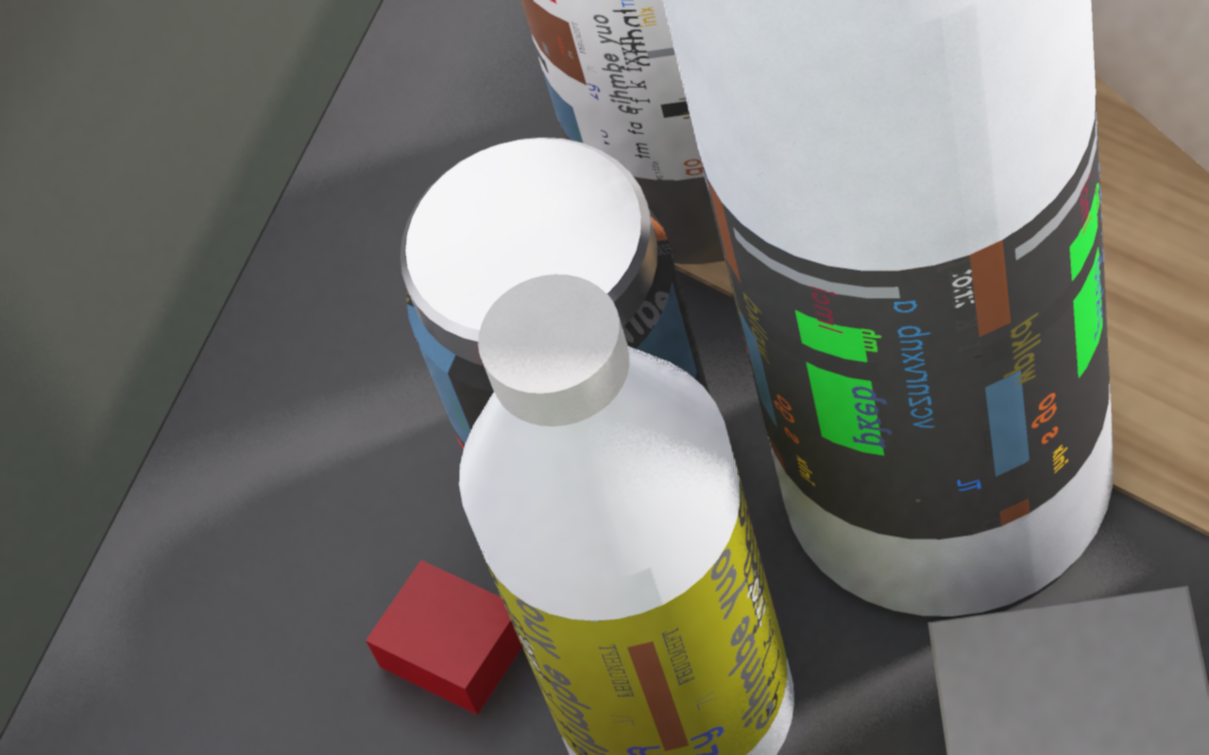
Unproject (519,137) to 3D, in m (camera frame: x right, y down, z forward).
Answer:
(-0.026, -0.072, 0.833)

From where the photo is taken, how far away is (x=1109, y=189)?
0.781 metres

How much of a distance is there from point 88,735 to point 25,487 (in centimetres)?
16.2

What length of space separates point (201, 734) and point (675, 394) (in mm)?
203

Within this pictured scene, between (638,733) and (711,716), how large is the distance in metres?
0.018

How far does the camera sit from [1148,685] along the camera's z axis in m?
0.650

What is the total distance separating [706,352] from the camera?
77.8 centimetres

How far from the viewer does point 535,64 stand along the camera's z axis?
84.8 cm

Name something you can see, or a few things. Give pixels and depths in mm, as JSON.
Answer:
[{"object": "bottle", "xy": [621, 535], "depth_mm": 599}]

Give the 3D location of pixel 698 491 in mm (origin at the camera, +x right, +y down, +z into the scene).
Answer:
(21, 25, 605)

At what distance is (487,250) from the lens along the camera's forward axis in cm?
67.3

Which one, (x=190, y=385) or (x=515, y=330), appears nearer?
(x=515, y=330)

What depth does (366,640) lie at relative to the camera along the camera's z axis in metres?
0.728

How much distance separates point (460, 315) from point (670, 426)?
8.4 cm

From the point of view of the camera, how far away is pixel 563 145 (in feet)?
2.252

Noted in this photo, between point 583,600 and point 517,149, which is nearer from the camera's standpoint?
point 583,600

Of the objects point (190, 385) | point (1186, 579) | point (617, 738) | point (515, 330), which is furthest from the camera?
point (190, 385)

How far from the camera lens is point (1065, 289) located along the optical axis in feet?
2.041
